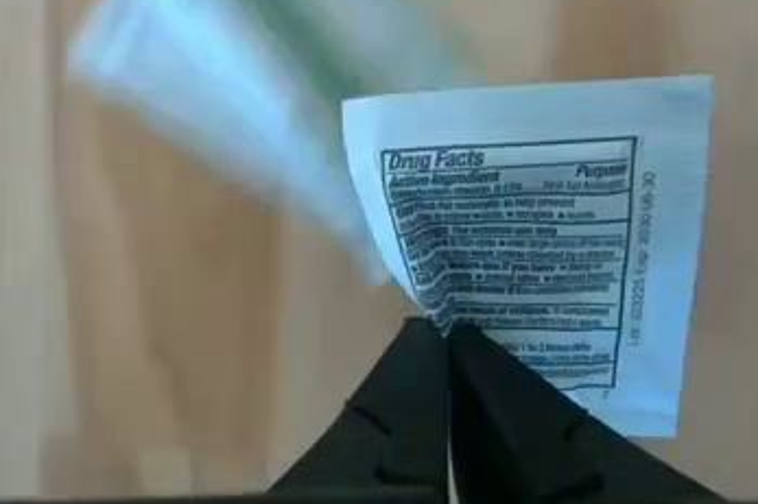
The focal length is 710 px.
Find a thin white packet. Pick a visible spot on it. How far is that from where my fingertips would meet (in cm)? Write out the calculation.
Where the fingertips would meet: pixel (454, 354), depth ≈ 11.0 cm
Thin white packet: pixel (529, 184), depth ≈ 9.8 cm
Forward = object depth - fingertip depth = 9.8 - 11.0 = -1.2 cm
Right of the fingertips ≈ 0.9 cm
Down from the fingertips ≈ -2.5 cm
Distance = √(forward² + right² + down²) = √((-1.2)² + 0.9² + (-2.5)²) = 2.9 cm
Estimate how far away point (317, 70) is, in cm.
12.0
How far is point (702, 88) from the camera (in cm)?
9.3
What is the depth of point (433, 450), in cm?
6.7
